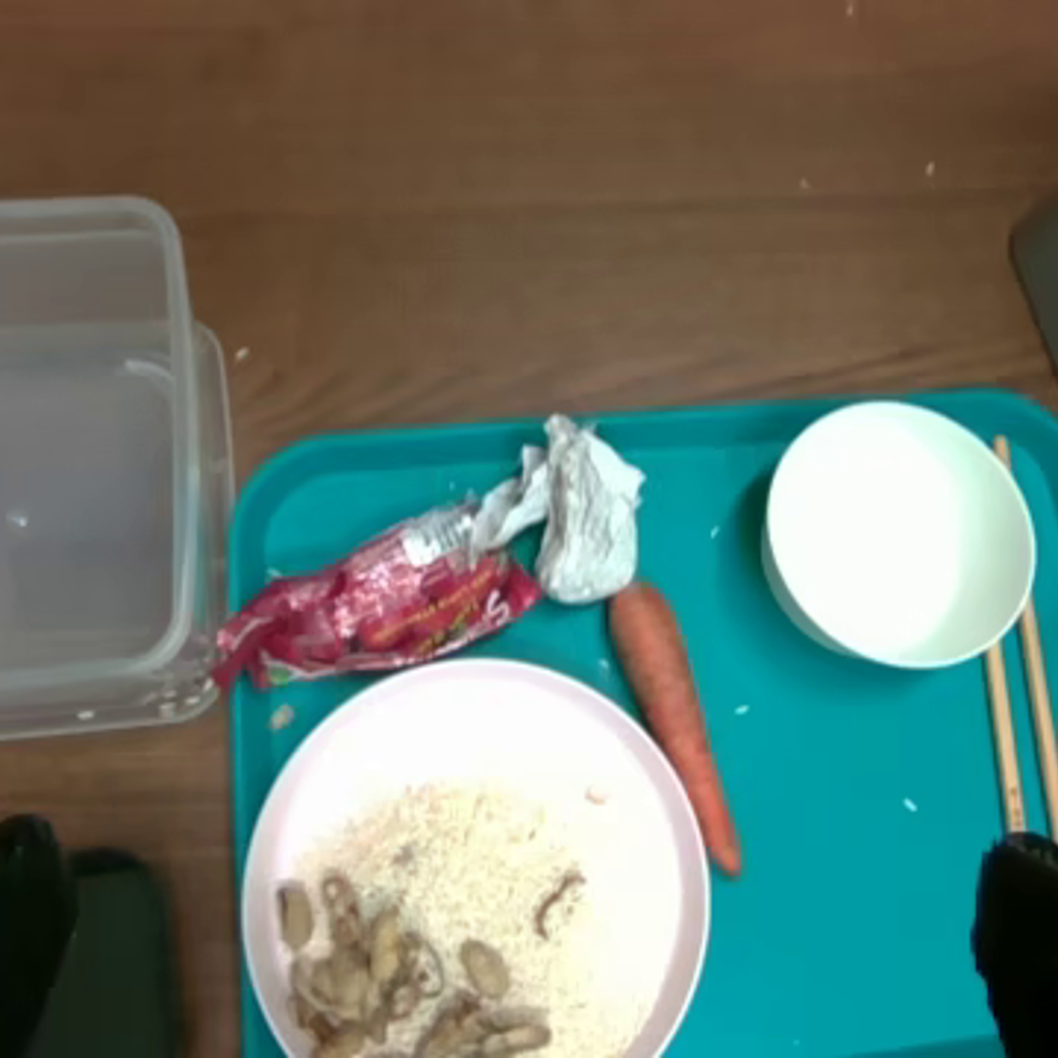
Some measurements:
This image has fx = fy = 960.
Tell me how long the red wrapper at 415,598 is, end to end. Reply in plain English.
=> Looks like 131 mm.
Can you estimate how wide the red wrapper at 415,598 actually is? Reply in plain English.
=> About 50 mm.
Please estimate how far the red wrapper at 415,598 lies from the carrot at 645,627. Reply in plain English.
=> ~100 mm
